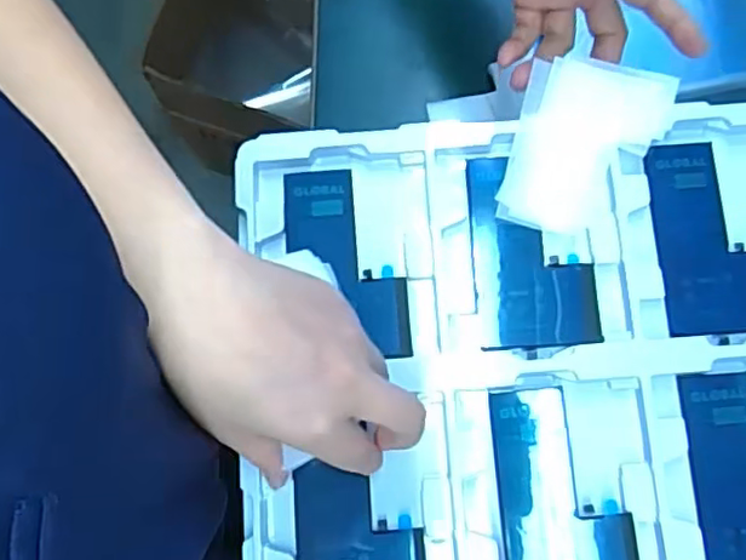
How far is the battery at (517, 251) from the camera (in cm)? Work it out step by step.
Endpoints: (505, 157), (530, 350)
Actual span ≈ 10.7 cm
Span in the image = √((530 - 505)² + (350 - 157)²) = 195 px
Focal length ≈ 730 px
Depth = focal length × actual span / span in the image = 730 × 10.7 / 195 = 40.1 cm
